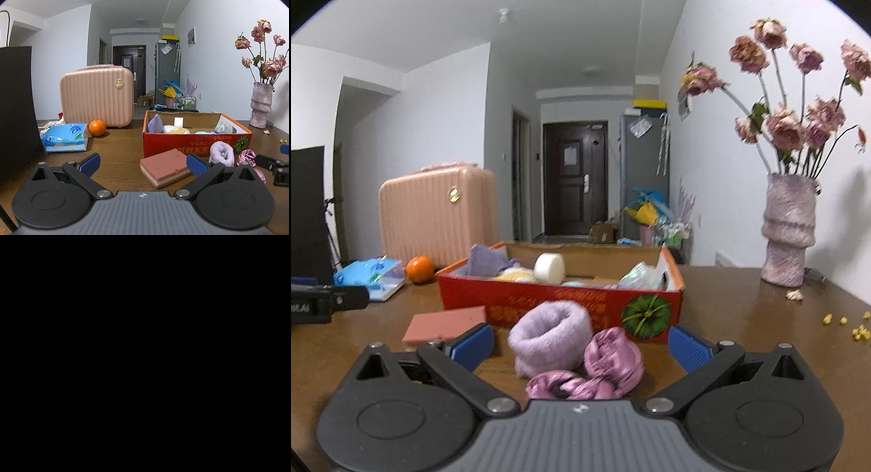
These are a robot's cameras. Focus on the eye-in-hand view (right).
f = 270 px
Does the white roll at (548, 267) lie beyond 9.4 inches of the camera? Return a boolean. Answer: True
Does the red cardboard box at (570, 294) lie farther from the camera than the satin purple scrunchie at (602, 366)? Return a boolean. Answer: True
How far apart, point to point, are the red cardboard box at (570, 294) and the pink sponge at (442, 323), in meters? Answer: About 0.158 meters
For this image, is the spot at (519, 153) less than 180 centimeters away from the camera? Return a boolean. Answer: False
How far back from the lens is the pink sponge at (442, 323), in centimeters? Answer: About 28.5 centimeters
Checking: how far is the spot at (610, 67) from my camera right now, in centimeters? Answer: About 304.1 centimeters
